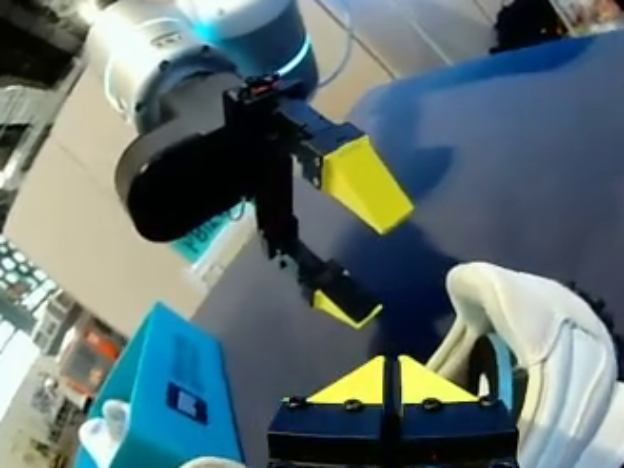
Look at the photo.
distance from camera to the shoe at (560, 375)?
11.6 cm
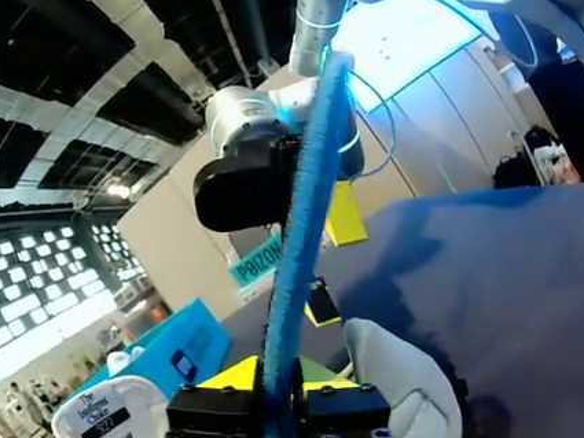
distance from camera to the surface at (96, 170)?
643.2 cm
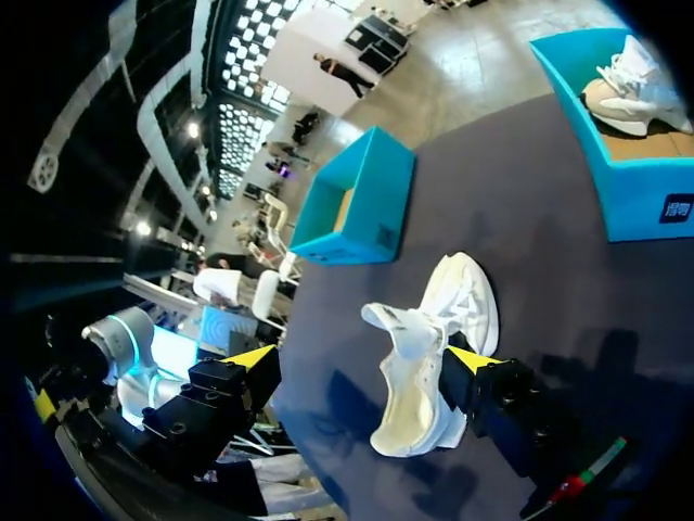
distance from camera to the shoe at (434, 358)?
22.6 cm
